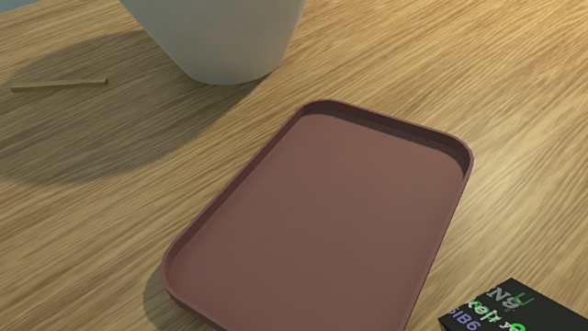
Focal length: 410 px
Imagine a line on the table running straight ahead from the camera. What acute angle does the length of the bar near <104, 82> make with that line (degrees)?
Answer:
87 deg
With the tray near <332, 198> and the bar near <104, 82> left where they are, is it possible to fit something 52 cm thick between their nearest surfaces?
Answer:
no
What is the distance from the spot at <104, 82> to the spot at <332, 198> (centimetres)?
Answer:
32 cm
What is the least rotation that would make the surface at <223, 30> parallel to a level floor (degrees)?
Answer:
68 deg
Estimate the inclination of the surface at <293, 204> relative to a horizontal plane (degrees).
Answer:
0 deg
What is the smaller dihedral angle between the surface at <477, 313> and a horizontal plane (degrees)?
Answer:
29 deg
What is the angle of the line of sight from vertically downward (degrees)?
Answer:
45 deg
